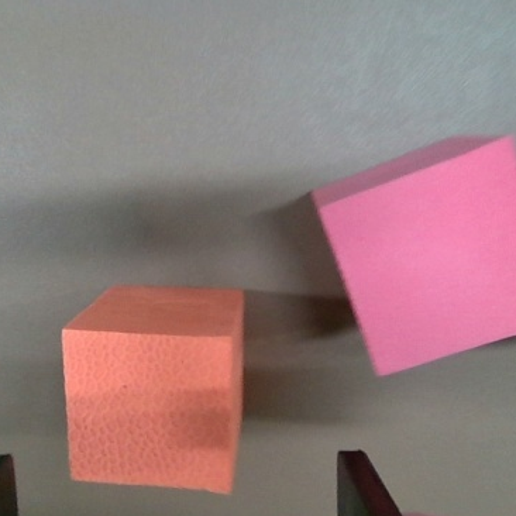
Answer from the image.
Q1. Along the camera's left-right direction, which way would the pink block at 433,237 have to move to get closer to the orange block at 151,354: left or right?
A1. Left.

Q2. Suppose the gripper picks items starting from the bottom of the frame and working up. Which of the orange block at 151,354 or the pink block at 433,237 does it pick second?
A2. The pink block.

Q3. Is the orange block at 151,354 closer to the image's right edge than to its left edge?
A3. No.

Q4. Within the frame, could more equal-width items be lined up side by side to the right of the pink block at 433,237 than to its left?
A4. No.

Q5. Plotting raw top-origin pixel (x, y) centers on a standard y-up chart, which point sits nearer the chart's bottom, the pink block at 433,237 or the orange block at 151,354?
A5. The pink block.

